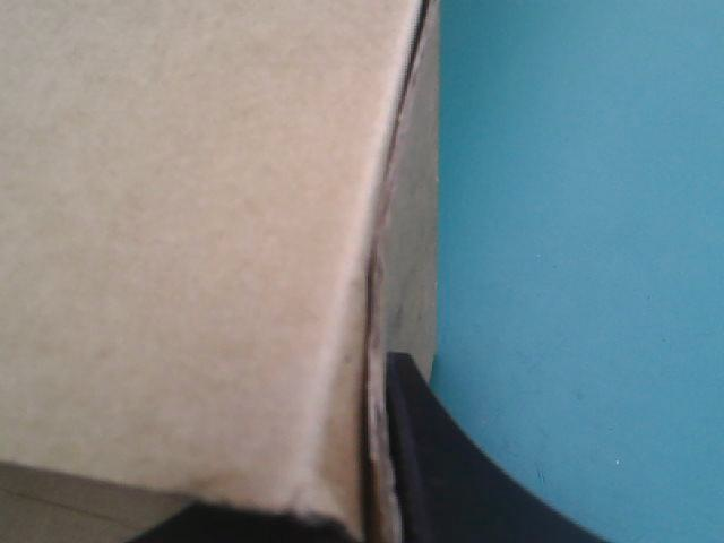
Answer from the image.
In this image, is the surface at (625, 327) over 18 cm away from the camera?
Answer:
yes
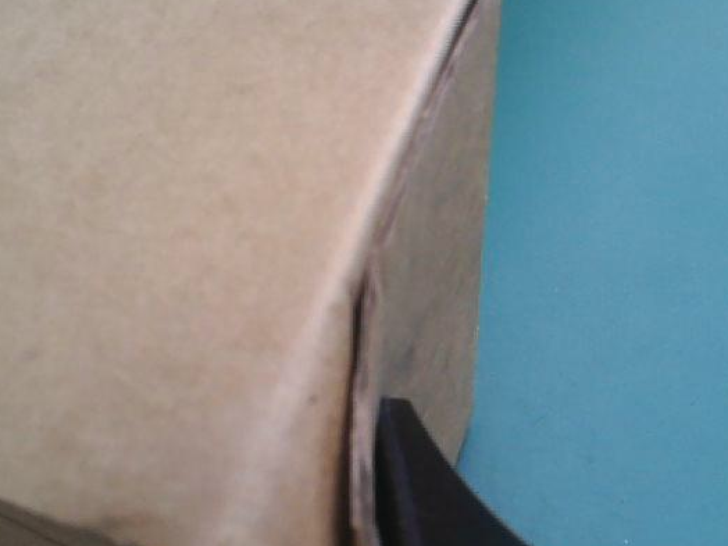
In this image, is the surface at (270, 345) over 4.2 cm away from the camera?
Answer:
yes
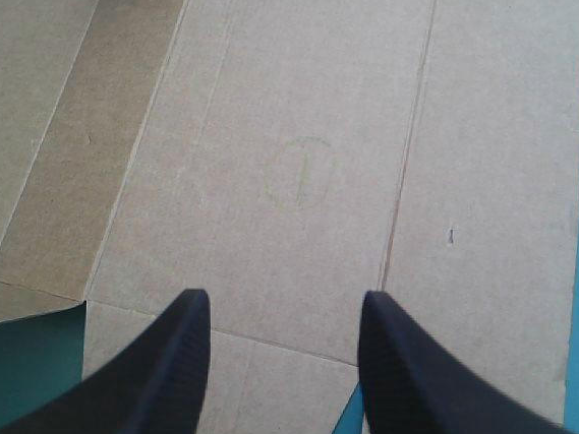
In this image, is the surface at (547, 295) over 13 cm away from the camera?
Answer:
yes
